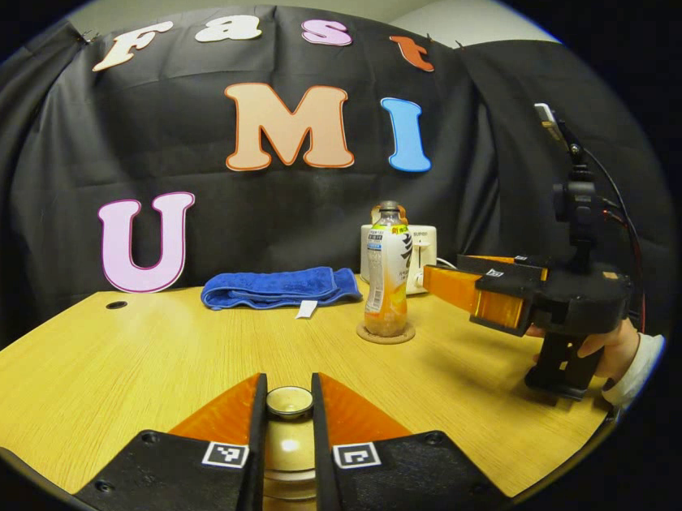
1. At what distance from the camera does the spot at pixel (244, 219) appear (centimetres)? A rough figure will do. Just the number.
63
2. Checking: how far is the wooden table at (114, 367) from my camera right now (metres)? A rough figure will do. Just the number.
0.19
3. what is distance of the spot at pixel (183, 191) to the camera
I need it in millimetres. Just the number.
569
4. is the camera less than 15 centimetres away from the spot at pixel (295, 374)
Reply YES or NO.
NO
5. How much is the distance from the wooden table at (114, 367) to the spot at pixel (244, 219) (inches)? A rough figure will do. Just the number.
20
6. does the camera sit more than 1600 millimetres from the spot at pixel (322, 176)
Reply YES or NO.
NO
